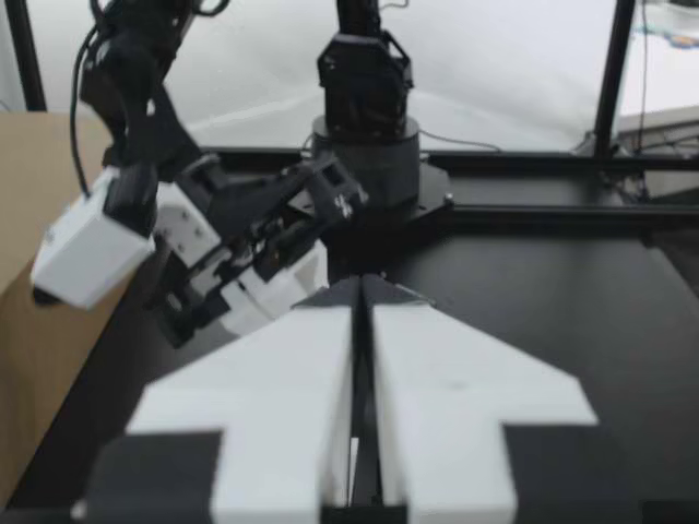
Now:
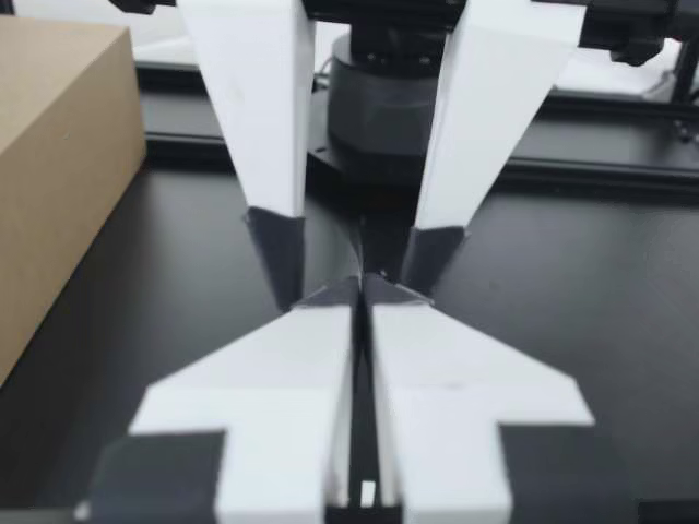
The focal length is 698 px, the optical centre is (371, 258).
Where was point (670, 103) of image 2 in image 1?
[593, 157]
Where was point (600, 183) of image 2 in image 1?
[535, 222]
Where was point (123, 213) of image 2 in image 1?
[150, 265]
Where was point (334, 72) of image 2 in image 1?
[314, 145]
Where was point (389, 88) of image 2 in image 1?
[359, 156]
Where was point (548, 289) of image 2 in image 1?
[494, 302]
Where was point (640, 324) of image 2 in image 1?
[566, 323]
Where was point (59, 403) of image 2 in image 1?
[116, 401]
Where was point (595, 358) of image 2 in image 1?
[530, 348]
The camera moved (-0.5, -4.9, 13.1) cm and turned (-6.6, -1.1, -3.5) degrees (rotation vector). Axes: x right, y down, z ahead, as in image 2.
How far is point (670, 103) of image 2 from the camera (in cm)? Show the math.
Match in image 1: (593, 157)
Lens distortion: small
With the camera's turn undone = (593, 157) rotated by (6.6, 1.1, 3.5) degrees = (622, 87)
Disparity in x = 622 − 670 = -48 px
Pixels from centre = 622 − 371 = 251 px
Depth = (focal length × move right − pixels from centre × move ahead) ÷ disparity = (698 × (-0.5) − 251 × 13.1) ÷ (-48) = (-349 − 3288.1) ÷ (-48) = -3637.1 ÷ (-48) = 75.8 cm
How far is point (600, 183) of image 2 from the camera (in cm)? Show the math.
Match in image 1: (535, 222)
Lens distortion: small
With the camera's turn undone = (535, 222) rotated by (6.6, 1.1, 3.5) degrees = (556, 151)
Disparity in x = 556 − 600 = -44 px
Pixels from centre = 556 − 371 = 185 px
Depth = (focal length × move right − pixels from centre × move ahead) ÷ disparity = (698 × (-0.5) − 185 × 13.1) ÷ (-44) = (-349 − 2423.5) ÷ (-44) = -2772.5 ÷ (-44) = 63.0 cm
